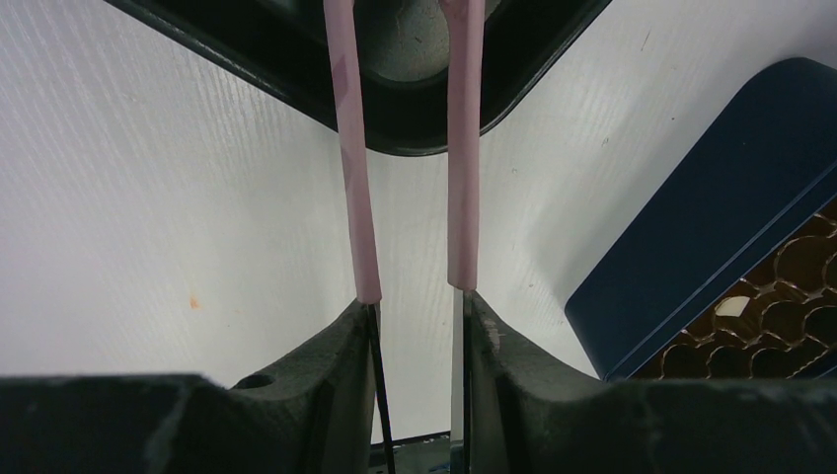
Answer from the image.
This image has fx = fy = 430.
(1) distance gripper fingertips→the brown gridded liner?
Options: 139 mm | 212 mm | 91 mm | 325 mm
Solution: 212 mm
